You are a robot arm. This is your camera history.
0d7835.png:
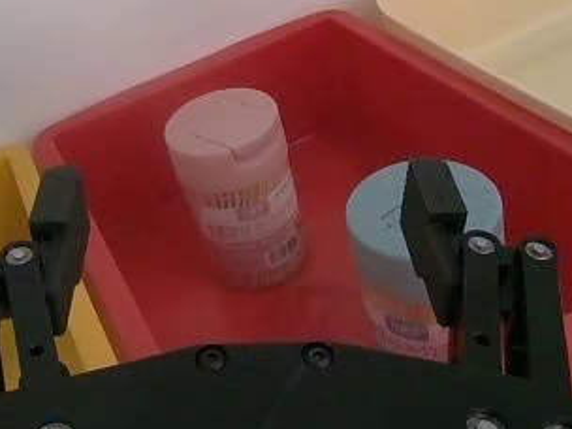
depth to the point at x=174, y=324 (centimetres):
34.1
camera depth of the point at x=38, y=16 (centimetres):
33.5
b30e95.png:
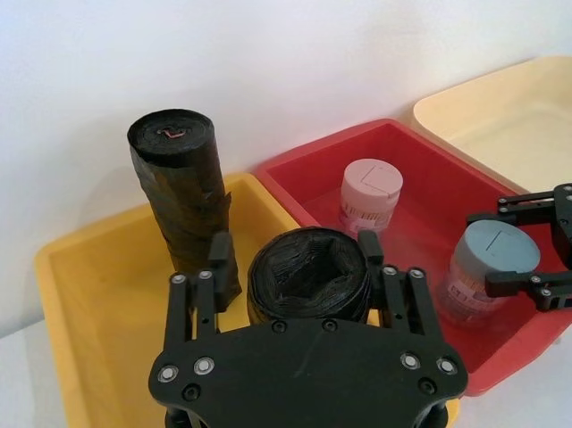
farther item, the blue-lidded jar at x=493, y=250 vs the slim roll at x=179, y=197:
blue-lidded jar
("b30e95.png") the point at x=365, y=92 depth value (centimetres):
36.8
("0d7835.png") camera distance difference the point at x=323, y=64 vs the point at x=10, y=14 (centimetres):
9.0
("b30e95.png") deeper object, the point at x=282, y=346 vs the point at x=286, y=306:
point at x=286, y=306
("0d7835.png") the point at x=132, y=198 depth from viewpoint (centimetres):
39.1
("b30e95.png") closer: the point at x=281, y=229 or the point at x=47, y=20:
point at x=47, y=20
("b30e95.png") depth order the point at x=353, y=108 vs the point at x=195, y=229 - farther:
point at x=353, y=108
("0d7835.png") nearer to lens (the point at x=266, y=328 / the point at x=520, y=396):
point at x=520, y=396
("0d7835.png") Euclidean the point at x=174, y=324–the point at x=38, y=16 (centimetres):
15.8
